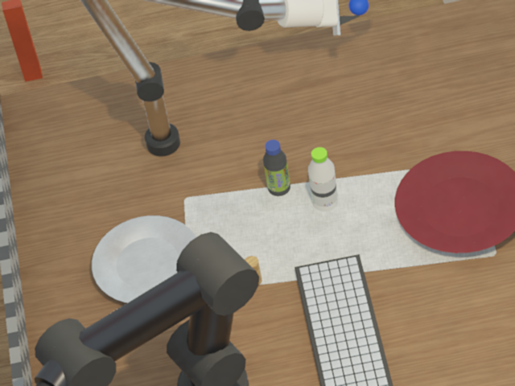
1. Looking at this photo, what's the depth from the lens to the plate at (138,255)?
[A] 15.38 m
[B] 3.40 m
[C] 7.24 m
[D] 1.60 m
[B]
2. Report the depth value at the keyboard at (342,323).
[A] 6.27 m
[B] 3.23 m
[B]
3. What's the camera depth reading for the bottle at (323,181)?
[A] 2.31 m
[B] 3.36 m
[B]
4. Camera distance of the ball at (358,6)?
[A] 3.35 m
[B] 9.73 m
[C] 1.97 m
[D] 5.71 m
[A]
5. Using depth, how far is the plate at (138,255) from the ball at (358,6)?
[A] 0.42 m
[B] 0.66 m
[B]
